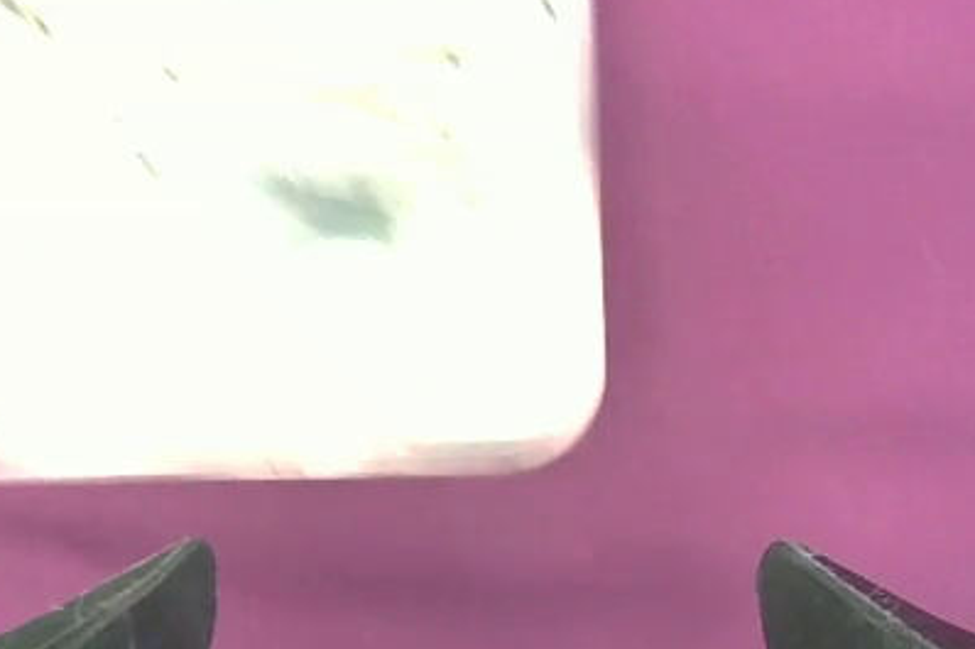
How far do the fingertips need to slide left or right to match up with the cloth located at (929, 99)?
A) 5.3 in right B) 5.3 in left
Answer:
A
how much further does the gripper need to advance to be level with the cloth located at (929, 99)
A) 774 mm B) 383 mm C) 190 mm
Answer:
C
